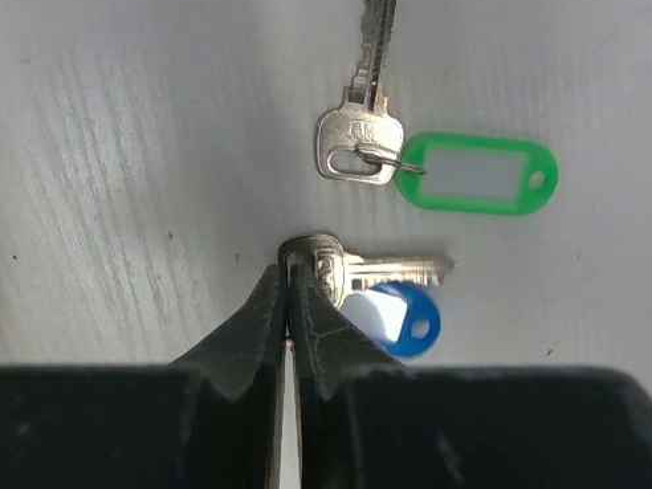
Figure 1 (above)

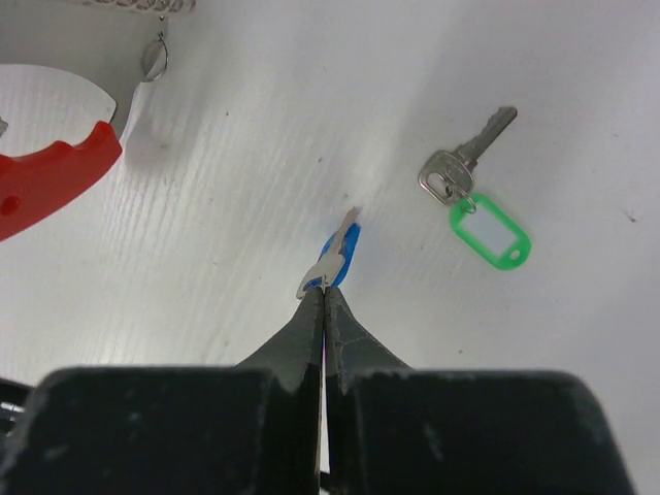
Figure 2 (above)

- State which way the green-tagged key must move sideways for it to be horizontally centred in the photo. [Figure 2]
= left
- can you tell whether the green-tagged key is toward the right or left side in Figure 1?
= right
